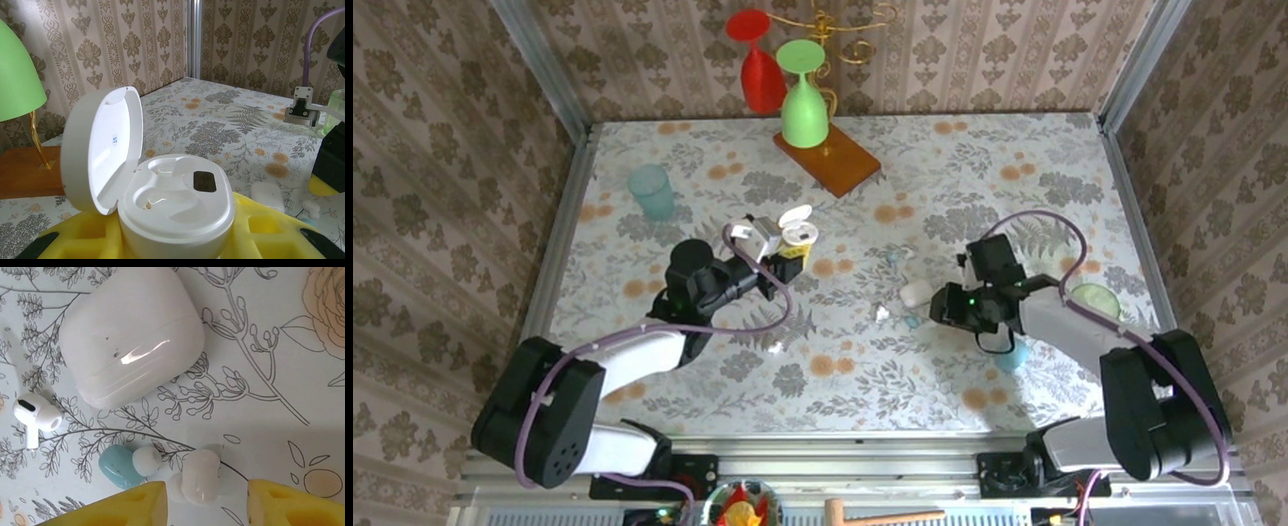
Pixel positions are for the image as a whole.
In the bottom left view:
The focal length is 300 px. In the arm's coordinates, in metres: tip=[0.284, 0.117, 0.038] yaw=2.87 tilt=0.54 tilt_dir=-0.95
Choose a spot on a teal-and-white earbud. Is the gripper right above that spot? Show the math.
Teal-and-white earbud: at (128, 464)
Going straight down, the gripper lands at: (236, 464)
Offset right in the image ≈ -0.045 m
Offset up in the image ≈ -0.004 m
Image right, in the arm's axes = (cos(yaw), sin(yaw)) = (cos(2.87), sin(2.87)) = (-0.963, 0.268)
Image up, in the arm's axes = (-sin(yaw), cos(yaw)) = (-0.268, -0.963)
Move = offset right × image right + offset up × image up = -0.045 × (-0.963, 0.268) + (-0.004) × (-0.268, -0.963) = (0.044, -0.008) m
Target = tip + move = (0.284, 0.117) + (0.044, -0.008) = (0.328, 0.109) m
Length of the move = √(0.044² + (-0.008)²) = 0.045 m
Lined up (within 0.02 m)? 0.045 ≥ 0.02, so no
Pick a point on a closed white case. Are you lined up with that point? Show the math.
Closed white case: at (131, 342)
Going straight down, the gripper lands at: (236, 464)
Offset right in the image ≈ -0.030 m
Offset up in the image ≈ 0.047 m
Image right, in the arm's axes = (cos(yaw), sin(yaw)) = (cos(2.87), sin(2.87)) = (-0.963, 0.268)
Image up, in the arm's axes = (-sin(yaw), cos(yaw)) = (-0.268, -0.963)
Move = offset right × image right + offset up × image up = -0.030 × (-0.963, 0.268) + 0.047 × (-0.268, -0.963) = (0.016, -0.053) m
Target = tip + move = (0.284, 0.117) + (0.016, -0.053) = (0.300, 0.064) m
Length of the move = √(0.016² + (-0.053)²) = 0.055 m
Lined up (within 0.02 m)? 0.055 ≥ 0.02, so no
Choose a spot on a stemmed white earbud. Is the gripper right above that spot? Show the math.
Stemmed white earbud: at (36, 417)
Going straight down, the gripper lands at: (236, 464)
Offset right in the image ≈ -0.096 m
Offset up in the image ≈ 0.013 m
Image right, in the arm's axes = (cos(yaw), sin(yaw)) = (cos(2.87), sin(2.87)) = (-0.963, 0.268)
Image up, in the arm's axes = (-sin(yaw), cos(yaw)) = (-0.268, -0.963)
Move = offset right × image right + offset up × image up = -0.096 × (-0.963, 0.268) + 0.013 × (-0.268, -0.963) = (0.089, -0.038) m
Target = tip + move = (0.284, 0.117) + (0.089, -0.038) = (0.373, 0.079) m
Length of the move = √(0.089² + (-0.038)²) = 0.097 m
Lined up (within 0.02 m)? 0.097 ≥ 0.02, so no
